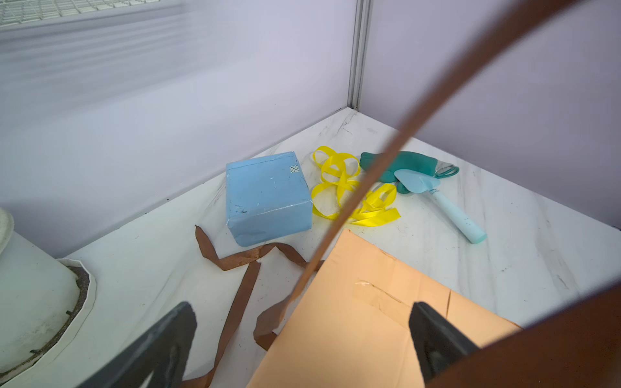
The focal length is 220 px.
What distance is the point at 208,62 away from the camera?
1.373 feet

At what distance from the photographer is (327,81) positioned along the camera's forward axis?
0.65 meters

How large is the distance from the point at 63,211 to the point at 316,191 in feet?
1.50

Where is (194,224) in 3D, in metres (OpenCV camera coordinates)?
(-0.215, 0.061, 0.421)

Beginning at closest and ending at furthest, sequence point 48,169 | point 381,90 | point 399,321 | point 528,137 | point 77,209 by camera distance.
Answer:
point 399,321, point 48,169, point 77,209, point 528,137, point 381,90

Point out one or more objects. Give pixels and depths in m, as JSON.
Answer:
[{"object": "teal glove", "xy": [403, 164], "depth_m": 0.505}, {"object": "loose yellow ribbon", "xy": [339, 181], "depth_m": 0.473}, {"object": "light blue box", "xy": [268, 198], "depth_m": 0.352}, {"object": "pale blue trowel", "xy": [446, 204], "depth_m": 0.398}]

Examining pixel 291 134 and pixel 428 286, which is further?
pixel 291 134

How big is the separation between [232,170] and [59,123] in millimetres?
256

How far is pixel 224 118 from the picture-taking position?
19.45 inches

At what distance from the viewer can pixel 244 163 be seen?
16.17 inches

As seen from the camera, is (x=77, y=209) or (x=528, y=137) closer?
(x=77, y=209)

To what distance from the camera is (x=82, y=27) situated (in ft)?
0.97

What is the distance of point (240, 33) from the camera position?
432 mm

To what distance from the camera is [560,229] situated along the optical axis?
0.38 m

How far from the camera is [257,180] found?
0.38m

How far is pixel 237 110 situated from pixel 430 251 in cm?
47.8

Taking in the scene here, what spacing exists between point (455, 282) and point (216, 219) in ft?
1.38

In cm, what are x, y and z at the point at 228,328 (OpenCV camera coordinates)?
(-10.6, 17.6, 30.0)
